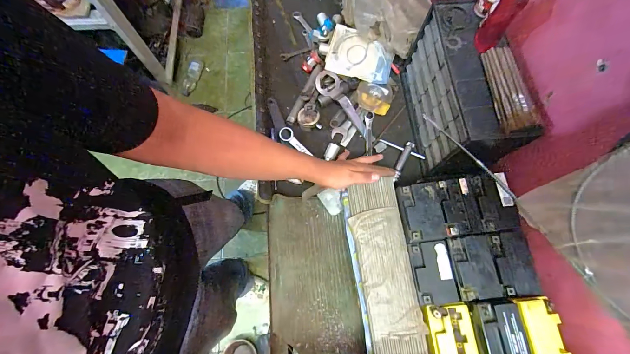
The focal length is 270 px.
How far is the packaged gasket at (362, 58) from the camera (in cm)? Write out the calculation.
Opposite edges: (328, 46), (392, 62)
Real span across the view ≈ 16.6 cm
Span in pixels = √((392 − 328)² + (62 − 46)²) = 66 px
Depth = focal length × real span / span in pixels = 270 × 16.6 / 66 = 67.9 cm
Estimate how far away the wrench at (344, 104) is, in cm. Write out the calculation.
Opposite edges: (315, 79), (366, 130)
Real span across the view ≈ 17.8 cm
Span in pixels = √((366 − 315)² + (130 − 79)²) = 72 px
Depth = focal length × real span / span in pixels = 270 × 17.8 / 72 = 66.8 cm
